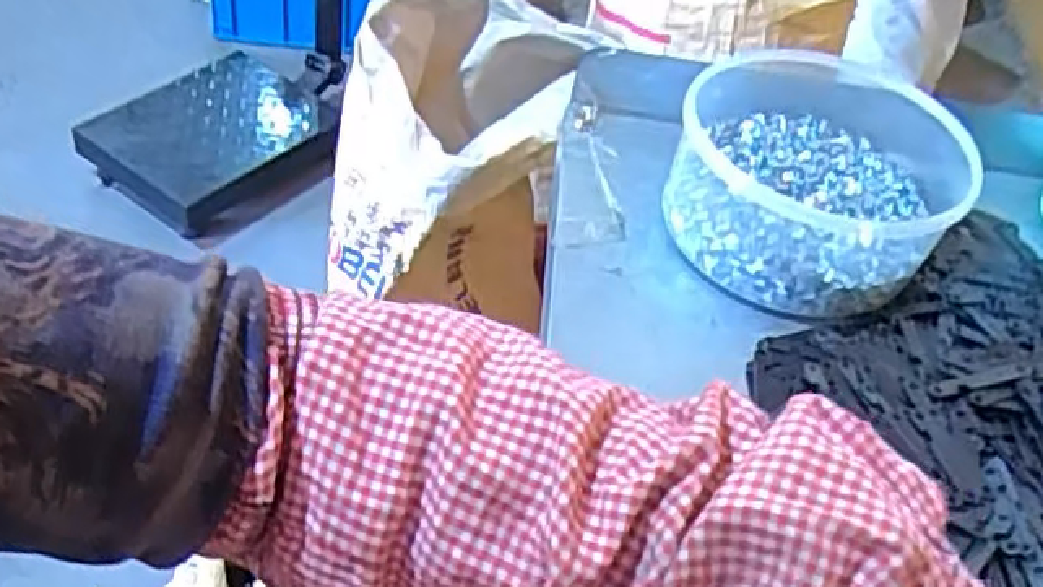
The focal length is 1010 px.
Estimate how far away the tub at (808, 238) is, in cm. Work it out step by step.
Opposite edges: (663, 186), (984, 186)
Real size: about 17.4 cm
Apparent size = 984 - 663 = 321 px
Distance from the camera = focal length * real size / apparent size = 1010 * 17.4 / 321 = 54.7 cm
